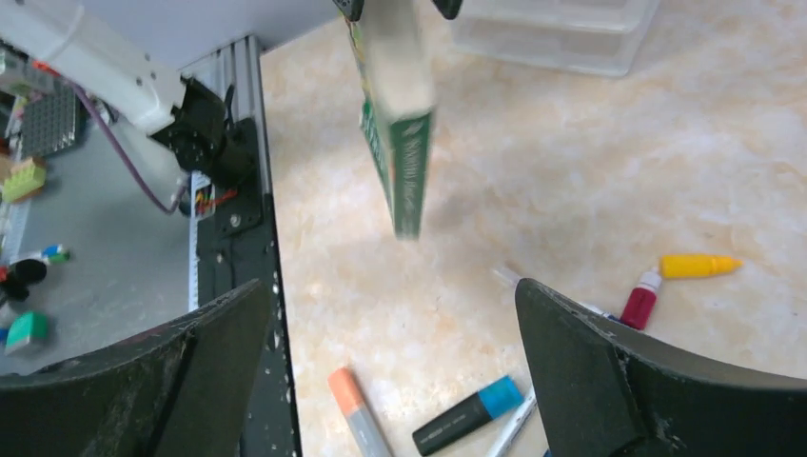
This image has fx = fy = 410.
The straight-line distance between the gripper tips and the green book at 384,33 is 12.0 cm.
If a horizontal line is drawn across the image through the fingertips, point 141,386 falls below it.
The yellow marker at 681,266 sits 32.8 cm from the gripper's fingertips.
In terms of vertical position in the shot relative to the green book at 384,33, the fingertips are further down.
